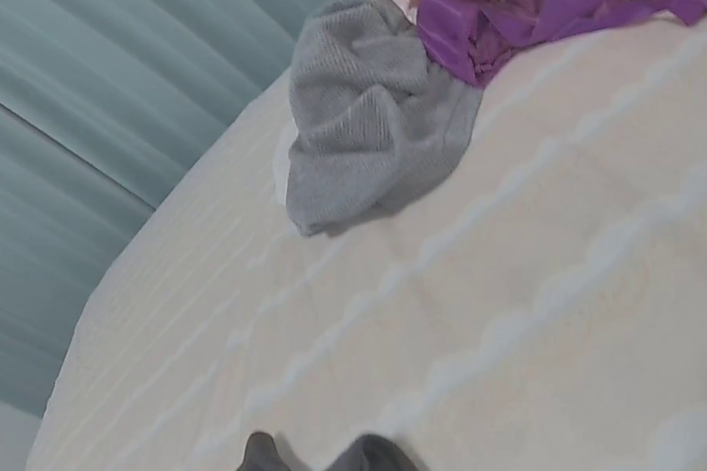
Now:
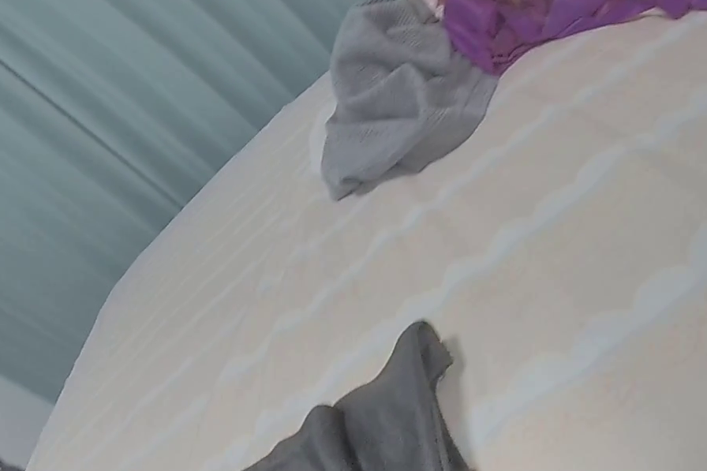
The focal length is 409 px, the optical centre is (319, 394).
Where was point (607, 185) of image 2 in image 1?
[623, 270]
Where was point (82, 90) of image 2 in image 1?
[42, 98]
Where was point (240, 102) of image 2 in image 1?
[206, 99]
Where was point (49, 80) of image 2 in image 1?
[7, 90]
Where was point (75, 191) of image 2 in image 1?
[43, 202]
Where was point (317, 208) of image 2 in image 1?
[286, 247]
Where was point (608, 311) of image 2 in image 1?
[618, 459]
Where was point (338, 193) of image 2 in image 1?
[307, 233]
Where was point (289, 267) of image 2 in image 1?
[259, 322]
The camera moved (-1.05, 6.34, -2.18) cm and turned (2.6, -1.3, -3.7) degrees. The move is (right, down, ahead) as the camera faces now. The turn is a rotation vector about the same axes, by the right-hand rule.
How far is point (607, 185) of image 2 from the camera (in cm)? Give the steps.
Match in image 1: (623, 270)
Lens distortion: too large to triangulate
Depth by eye ≈ 15.6 cm
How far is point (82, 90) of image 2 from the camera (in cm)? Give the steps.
Match in image 1: (42, 98)
Lens distortion: too large to triangulate
Depth by eye ≈ 109.8 cm
